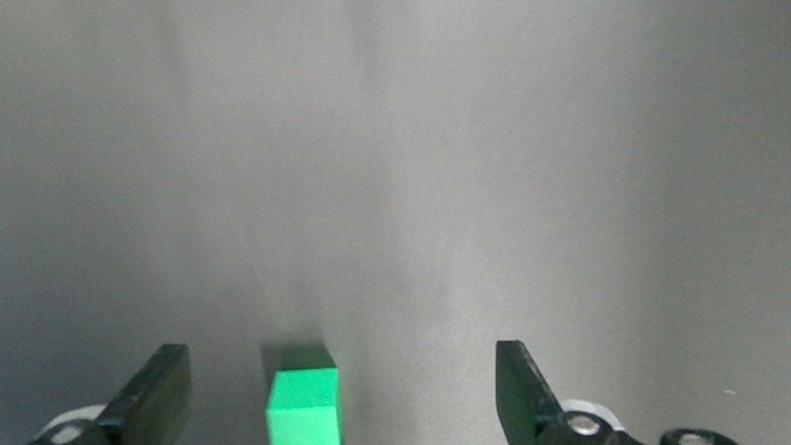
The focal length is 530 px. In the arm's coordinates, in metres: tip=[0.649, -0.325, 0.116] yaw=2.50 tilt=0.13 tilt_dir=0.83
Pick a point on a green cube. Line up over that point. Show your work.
Green cube: at (305, 419)
Spot straight below the gripper: (361, 244)
Error right in the picture ≈ -0.028 m
Error up in the picture ≈ -0.076 m
Picture right, in the arm's axes = (cos(yaw), sin(yaw)) = (cos(2.50), sin(2.50)) = (-0.801, 0.598)
Picture up, in the arm's axes = (-sin(yaw), cos(yaw)) = (-0.598, -0.801)
Move = error right · picture right + error up · picture up = -0.028 · (-0.801, 0.598) + (-0.076) · (-0.598, -0.801) = (0.068, 0.044) m
Target = tip + move = (0.649, -0.325) + (0.068, 0.044) = (0.717, -0.281) m
Distance to move = √(0.068² + 0.044²) = 0.081 m
Already lined up (within 0.02 m)? 0.081 ≥ 0.02, so no
